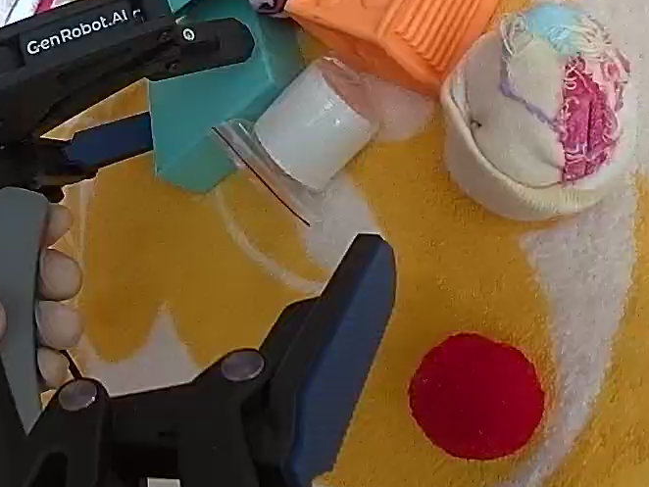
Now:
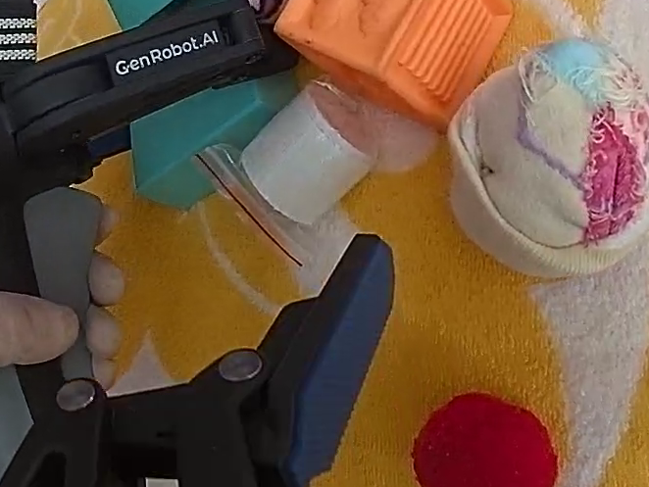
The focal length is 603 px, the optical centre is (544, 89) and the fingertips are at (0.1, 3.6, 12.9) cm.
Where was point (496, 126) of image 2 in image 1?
[482, 82]
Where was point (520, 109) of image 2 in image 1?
[501, 63]
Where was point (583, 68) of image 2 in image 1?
[557, 25]
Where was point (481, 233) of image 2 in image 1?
[473, 183]
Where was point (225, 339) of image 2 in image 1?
[237, 314]
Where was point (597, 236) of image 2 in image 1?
[574, 176]
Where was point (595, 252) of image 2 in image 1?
[573, 191]
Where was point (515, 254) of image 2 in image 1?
[502, 198]
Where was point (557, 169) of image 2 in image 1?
[535, 114]
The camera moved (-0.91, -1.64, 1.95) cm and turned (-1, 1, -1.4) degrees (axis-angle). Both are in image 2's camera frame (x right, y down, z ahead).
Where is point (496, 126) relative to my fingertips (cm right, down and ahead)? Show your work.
In image 1: (482, 82)
Lens distortion: small
Corrected for the turn = (482, 82) rotated by (1, -1, 1.4) degrees = (472, 70)
Shift in y = 70 − 126 = -56 px
Pixels from centre = 70 − 89 = -19 px
Depth = (focal length × move down − pixels from centre × move ahead) / shift = (603 × (-1.64) − (-19) × 1.95) / (-56) = (-988.92 − (-37.05)) / (-56) = -951.87 / (-56) = 17.0 cm
Right of the camera = (x − centre x) × depth / focal length = (496 − 544) × 17.0 / 603 = -1.4 cm
Down from the camera = (y − centre y) × depth / focal length = (126 − 89) × 17.0 / 603 = 1.0 cm
Offset = (right, down, depth) − fingertips = (-1.4, 1.0, 17.0) − (0.1, 3.6, 12.9) = (-1.5, -2.6, 4.1) cm
If I closed now, would that point be between the fingertips? no
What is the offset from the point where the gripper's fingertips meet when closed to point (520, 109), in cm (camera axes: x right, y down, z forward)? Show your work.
In image 1: (501, 63)
Lens distortion: small
Corrected for the turn = (501, 63) rotated by (1, -1, 1.4) degrees = (491, 51)
Shift in y = 51 − 109 = -58 px
Pixels from centre = 51 − 89 = -38 px
Depth = (focal length × move down − pixels from centre × move ahead) / shift = (603 × (-1.64) − (-38) × 1.95) / (-58) = (-988.92 − (-74.1)) / (-58) = -914.82 / (-58) = 15.8 cm
Right of the camera = (x − centre x) × depth / focal length = (520 − 544) × 15.8 / 603 = -0.6 cm
Down from the camera = (y − centre y) × depth / focal length = (109 − 89) × 15.8 / 603 = 0.5 cm
Offset = (right, down, depth) − fingertips = (-0.6, 0.5, 15.8) − (0.1, 3.6, 12.9) = (-0.7, -3.1, 2.9) cm
If I closed now, would that point be between the fingertips? no
